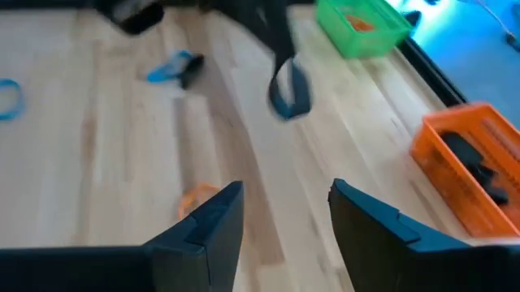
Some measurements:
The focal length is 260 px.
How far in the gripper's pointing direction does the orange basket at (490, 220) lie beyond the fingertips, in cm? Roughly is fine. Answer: About 12 centimeters.
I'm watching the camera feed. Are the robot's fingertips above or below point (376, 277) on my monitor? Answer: In the 2D image, the robot's fingertips are above point (376, 277).
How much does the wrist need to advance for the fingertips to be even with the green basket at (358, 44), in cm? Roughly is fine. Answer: That'd be 35 centimeters.
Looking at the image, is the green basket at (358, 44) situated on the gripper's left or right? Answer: Easy: right.
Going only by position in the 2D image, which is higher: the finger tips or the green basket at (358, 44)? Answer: The green basket at (358, 44) is higher in the 2D image.
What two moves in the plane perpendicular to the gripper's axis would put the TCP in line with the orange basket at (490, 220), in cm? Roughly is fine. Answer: It's 21 centimeters right and 11 centimeters down.
